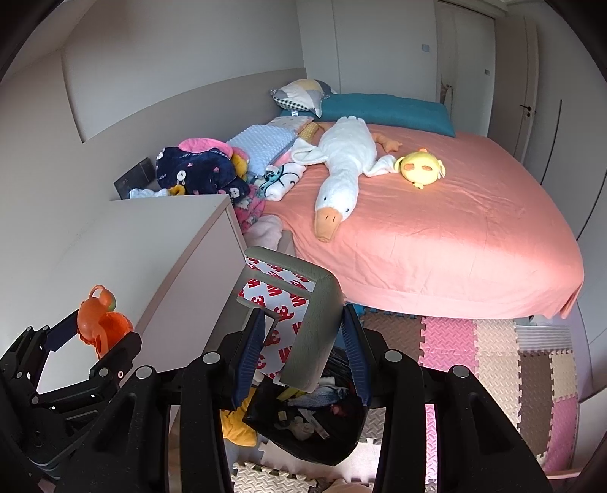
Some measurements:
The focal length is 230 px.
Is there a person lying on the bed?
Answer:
No, nobody is lying on the bed.
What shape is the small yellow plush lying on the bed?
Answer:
The small yellow plush is roundish.
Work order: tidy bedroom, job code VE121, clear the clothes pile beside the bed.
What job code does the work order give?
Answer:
The job code is VE121.
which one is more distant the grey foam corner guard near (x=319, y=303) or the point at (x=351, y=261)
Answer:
point at (x=351, y=261)
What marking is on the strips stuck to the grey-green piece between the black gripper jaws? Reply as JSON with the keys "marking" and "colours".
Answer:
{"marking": "repeated 3M logo", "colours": ["red", "white"]}
